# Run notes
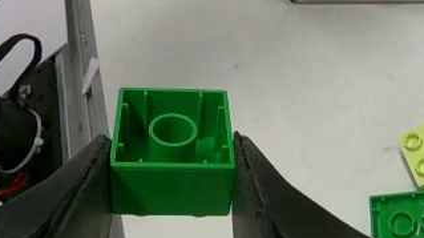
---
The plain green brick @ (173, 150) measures 0.031 metres across.
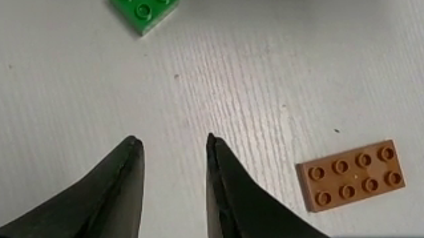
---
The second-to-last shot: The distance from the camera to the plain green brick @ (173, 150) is 0.135 metres.
